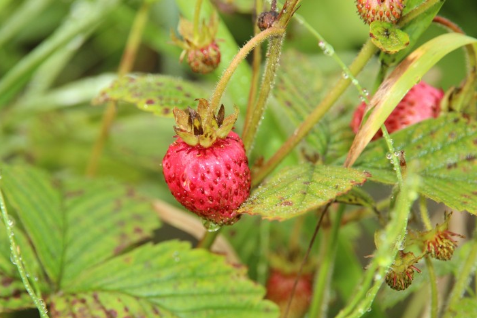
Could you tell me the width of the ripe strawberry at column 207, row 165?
1.2 centimetres
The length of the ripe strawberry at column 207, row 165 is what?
1.8 centimetres
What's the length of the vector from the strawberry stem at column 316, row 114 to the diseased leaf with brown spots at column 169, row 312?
4.2 centimetres
